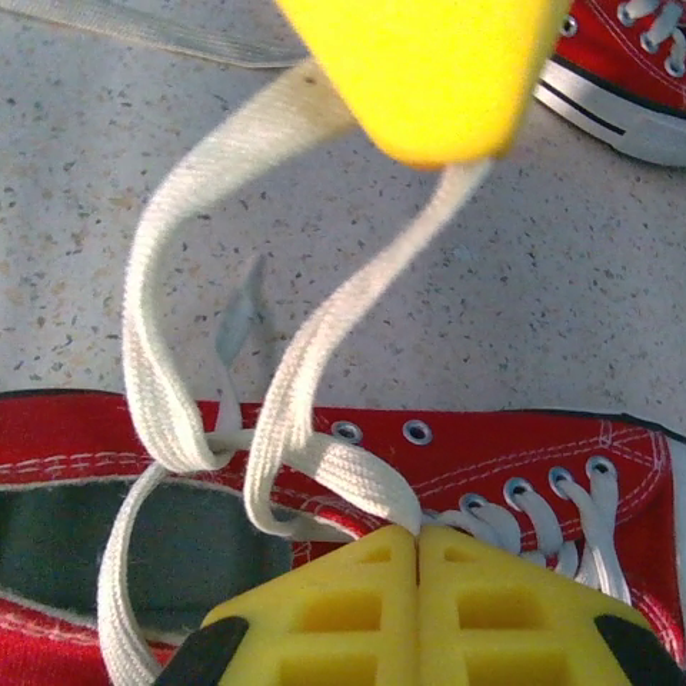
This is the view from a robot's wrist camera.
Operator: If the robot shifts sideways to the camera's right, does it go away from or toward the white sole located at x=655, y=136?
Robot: toward
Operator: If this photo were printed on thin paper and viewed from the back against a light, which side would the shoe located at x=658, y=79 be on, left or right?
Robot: left
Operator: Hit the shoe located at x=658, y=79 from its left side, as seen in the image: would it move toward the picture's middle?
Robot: no
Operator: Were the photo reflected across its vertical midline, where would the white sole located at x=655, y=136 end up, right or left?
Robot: left
